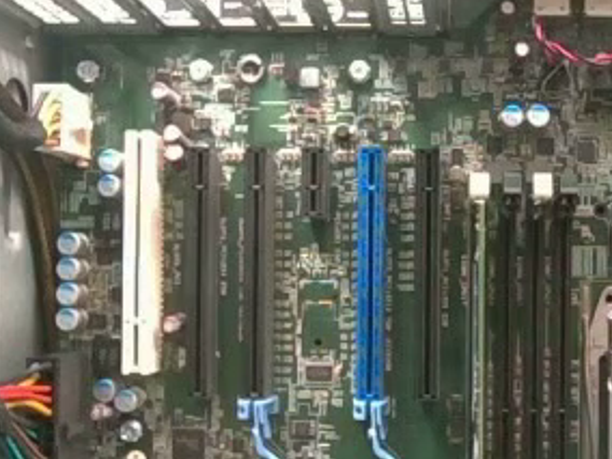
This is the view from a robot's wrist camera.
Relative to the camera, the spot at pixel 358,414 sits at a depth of 30 cm.
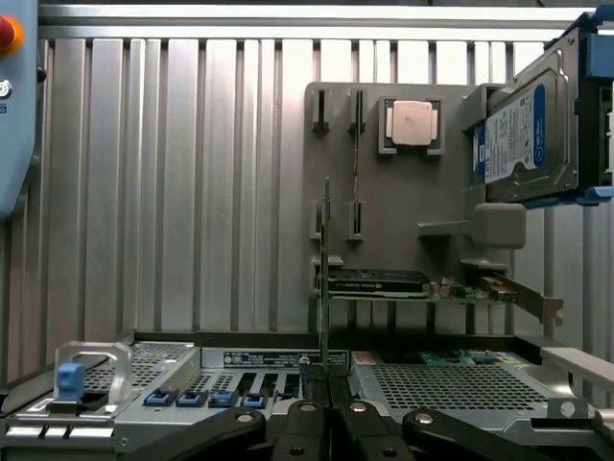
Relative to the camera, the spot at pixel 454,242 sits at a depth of 38 cm.
